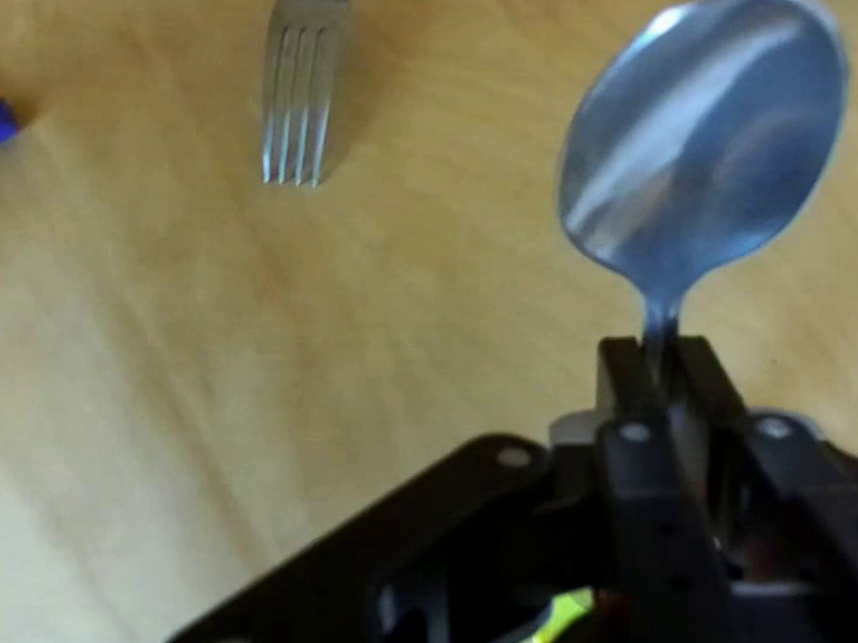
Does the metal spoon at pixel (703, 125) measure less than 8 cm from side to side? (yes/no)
Yes
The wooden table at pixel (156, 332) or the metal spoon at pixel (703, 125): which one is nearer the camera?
The metal spoon
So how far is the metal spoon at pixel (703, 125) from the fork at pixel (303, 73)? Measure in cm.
Roughly 20.7 cm
